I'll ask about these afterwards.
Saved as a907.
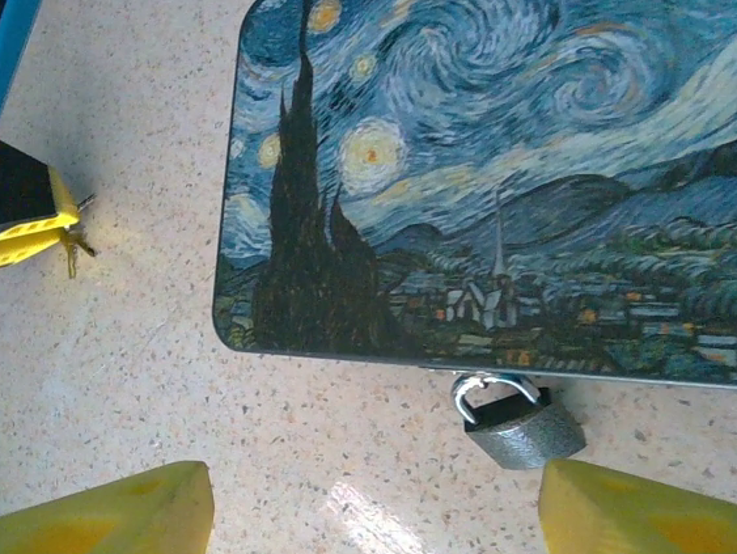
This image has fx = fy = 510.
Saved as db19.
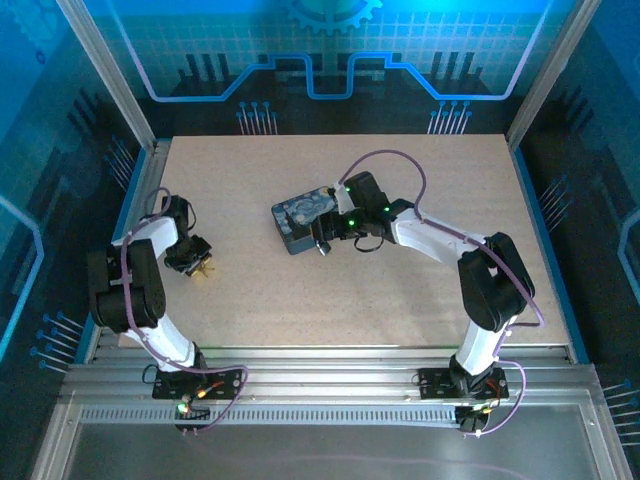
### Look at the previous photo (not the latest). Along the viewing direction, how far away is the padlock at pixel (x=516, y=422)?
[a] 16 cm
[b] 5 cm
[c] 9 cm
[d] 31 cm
[a] 16 cm

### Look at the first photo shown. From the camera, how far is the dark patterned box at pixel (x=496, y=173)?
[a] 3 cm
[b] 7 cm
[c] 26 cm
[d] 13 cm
[d] 13 cm

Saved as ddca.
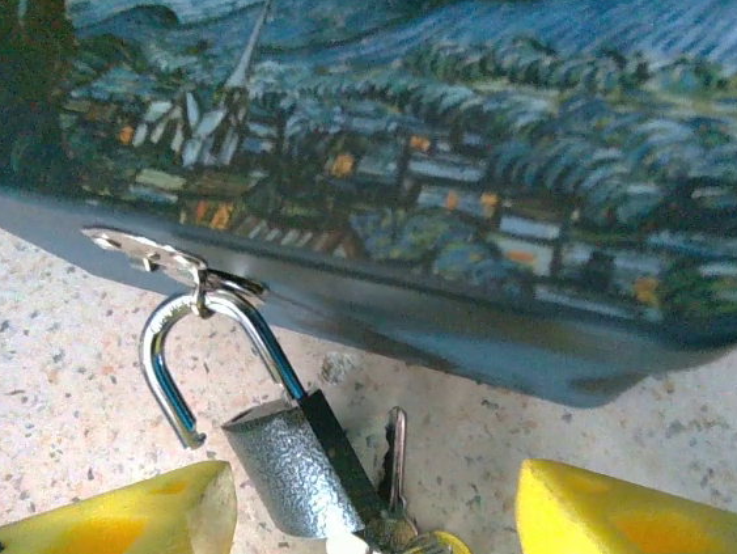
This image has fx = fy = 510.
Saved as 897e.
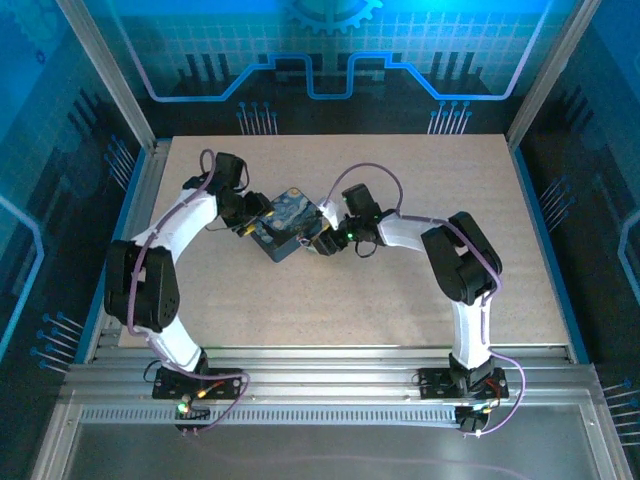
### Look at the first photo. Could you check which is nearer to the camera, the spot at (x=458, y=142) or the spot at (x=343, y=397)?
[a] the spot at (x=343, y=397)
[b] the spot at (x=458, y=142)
[b] the spot at (x=458, y=142)

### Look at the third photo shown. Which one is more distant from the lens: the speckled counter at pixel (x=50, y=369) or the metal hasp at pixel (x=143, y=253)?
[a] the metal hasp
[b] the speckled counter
[b] the speckled counter

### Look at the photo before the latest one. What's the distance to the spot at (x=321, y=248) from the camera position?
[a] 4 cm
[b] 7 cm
[b] 7 cm

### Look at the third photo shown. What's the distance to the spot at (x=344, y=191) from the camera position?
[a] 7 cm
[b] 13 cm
[a] 7 cm

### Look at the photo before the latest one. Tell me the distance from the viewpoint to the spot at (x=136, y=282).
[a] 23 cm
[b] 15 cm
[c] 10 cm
[b] 15 cm

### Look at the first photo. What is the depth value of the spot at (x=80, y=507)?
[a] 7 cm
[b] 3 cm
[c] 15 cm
[a] 7 cm

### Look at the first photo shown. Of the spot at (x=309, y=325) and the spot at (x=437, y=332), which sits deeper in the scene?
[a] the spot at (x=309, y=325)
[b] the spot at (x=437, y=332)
[a] the spot at (x=309, y=325)

